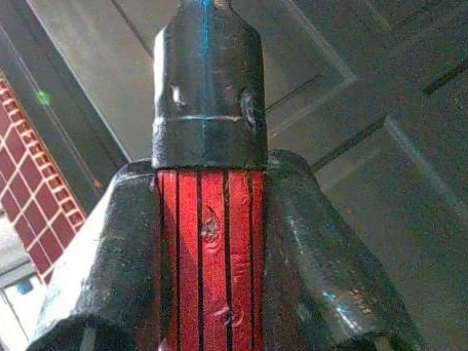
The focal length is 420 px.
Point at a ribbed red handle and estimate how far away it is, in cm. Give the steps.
Location: (212, 348)
Opposite edges: (172, 282), (261, 282)
Apparent size = 261 - 172 = 89 px
True size ≈ 1.6 cm
Depth = focal length * true size / apparent size = 420 * 1.6 / 89 = 7.6 cm
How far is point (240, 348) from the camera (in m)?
0.076
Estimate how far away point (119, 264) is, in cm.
6.2
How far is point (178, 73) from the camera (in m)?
0.083
